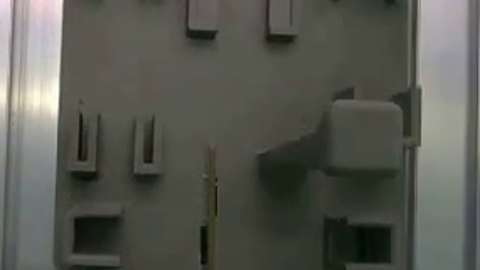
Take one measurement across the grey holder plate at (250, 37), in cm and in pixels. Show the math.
True span: about 20.0 cm
Edge pixels: (61, 91), (418, 104)
Span in pixels = sqrt((418 - 61)^2 + (104 - 91)^2) = 357 px
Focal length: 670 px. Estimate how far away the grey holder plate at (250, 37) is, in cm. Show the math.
Depth = focal length * true span / span in pixels = 670 * 20.0 / 357 = 37.5 cm
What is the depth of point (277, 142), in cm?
39.4
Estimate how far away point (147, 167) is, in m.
0.365
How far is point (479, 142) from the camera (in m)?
0.408
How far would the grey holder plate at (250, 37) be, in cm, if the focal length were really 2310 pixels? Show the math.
Depth = focal length * true span / span in pixels = 2310 * 20.0 / 357 = 129.4 cm
